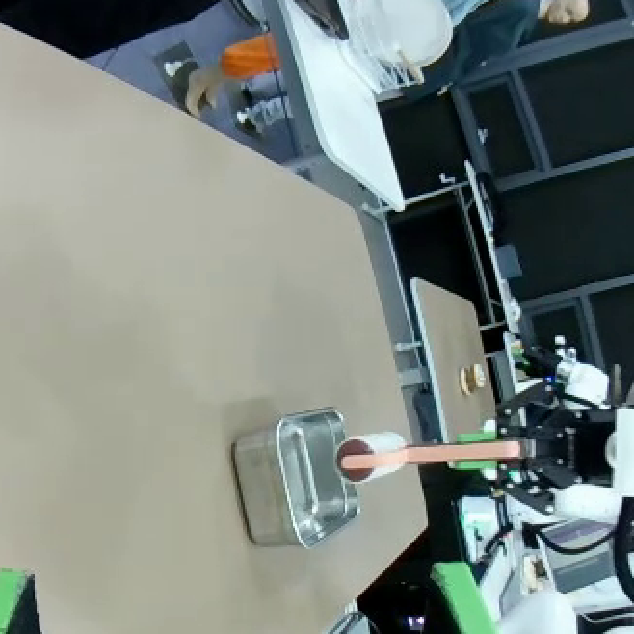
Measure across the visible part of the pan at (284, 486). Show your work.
Actual size ≈ 12.5 cm
Edges: (283, 418), (307, 546)
Size in pixels = √((307 − 283)² + (546 − 418)²) = 130 px
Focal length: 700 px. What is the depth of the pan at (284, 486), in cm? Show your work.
Depth = focal length × actual size ÷ size in pixels = 700 × 12.5 ÷ 130 = 67.3 cm
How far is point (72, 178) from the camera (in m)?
0.532
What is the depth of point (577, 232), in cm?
394.4
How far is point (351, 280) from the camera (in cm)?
109.9
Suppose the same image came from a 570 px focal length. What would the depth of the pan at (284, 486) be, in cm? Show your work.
Depth = focal length × actual size ÷ size in pixels = 570 × 12.5 ÷ 130 = 54.8 cm
